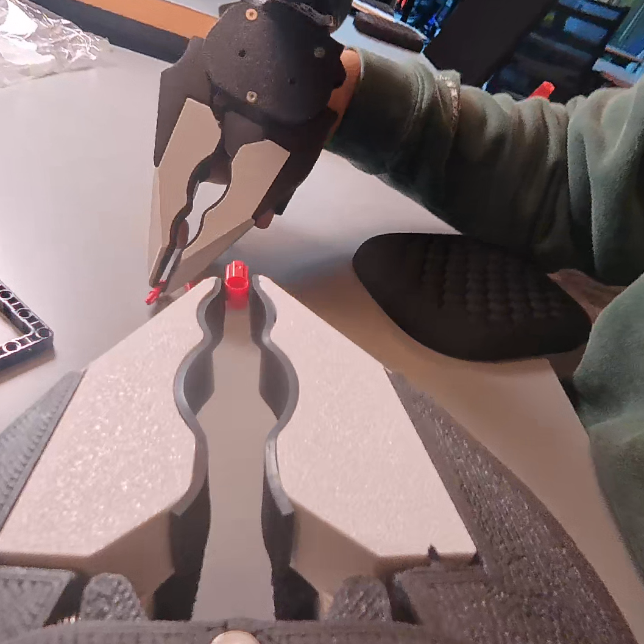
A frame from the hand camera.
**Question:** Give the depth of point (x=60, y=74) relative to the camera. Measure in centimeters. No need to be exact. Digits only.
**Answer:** 47

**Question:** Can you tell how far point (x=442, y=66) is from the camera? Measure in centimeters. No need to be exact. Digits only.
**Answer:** 124

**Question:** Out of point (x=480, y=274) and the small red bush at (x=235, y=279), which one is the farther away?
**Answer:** point (x=480, y=274)

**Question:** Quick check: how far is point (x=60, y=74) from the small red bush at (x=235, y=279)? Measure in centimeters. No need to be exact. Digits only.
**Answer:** 47

